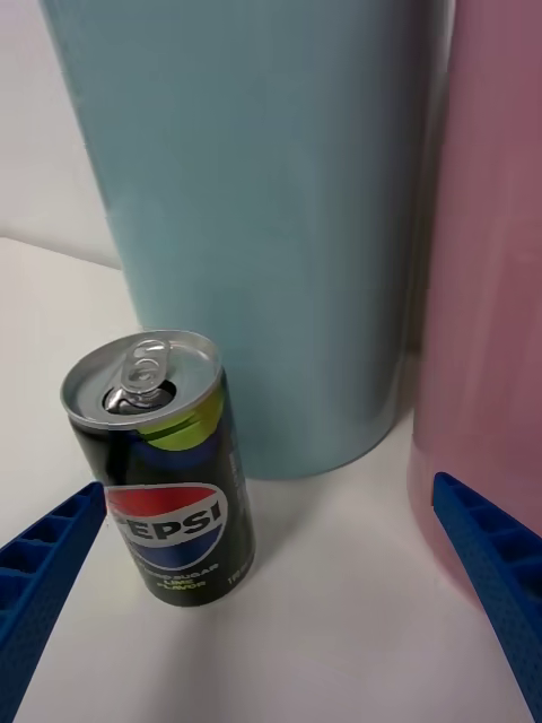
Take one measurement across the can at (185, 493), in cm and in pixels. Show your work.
True span ≈ 11.2 cm
Edge pixels: (123, 338), (226, 594)
Span in pixels = √((226 − 123)² + (594 − 338)²) = 276 px
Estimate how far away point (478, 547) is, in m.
0.105
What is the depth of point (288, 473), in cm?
23.2
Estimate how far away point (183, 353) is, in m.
0.154
